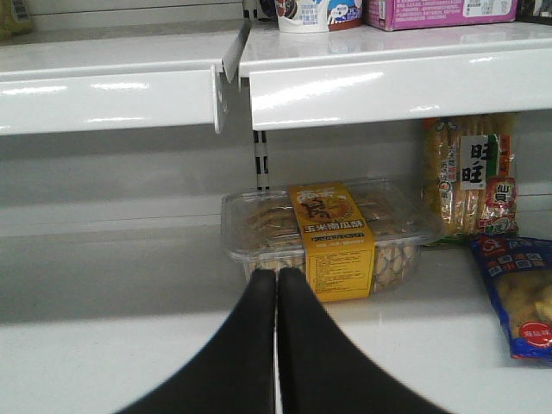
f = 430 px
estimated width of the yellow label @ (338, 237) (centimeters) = 7.1
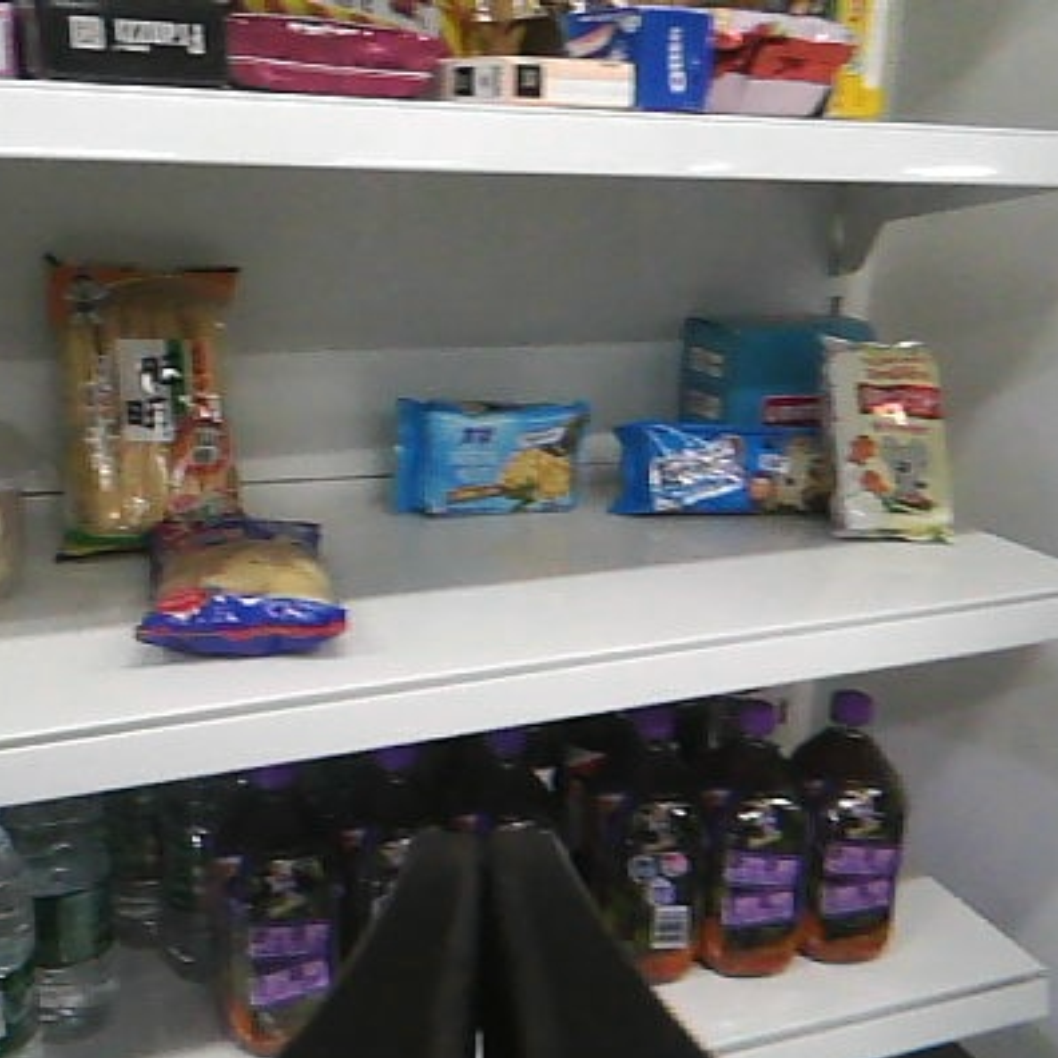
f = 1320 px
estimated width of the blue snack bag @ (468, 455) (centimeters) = 8.6
